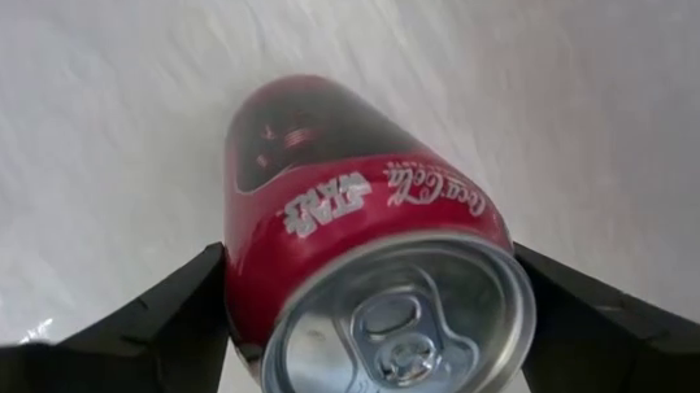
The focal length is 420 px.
Distance (the can at pixel (357, 270), the point at (343, 62)): 0.14m.
Distance (the point at (112, 160), the point at (273, 267)): 0.15m.
Distance (the point at (638, 247), the point at (248, 289)): 0.23m.
Distance (the point at (387, 88), the point at (637, 61)): 0.12m.
camera-to-point at (637, 61) distance: 0.21m.
the can at pixel (357, 270) depth estimate: 0.07m.
deeper object, the point at (387, 88) vs the point at (273, 267): The point at (387, 88).
